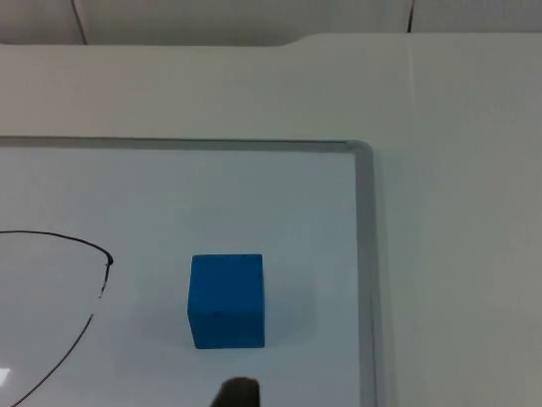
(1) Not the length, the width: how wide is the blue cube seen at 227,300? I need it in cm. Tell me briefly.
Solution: Best guess: 4.9 centimeters.
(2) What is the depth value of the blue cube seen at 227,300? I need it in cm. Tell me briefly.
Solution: 39.4 centimeters from the camera.
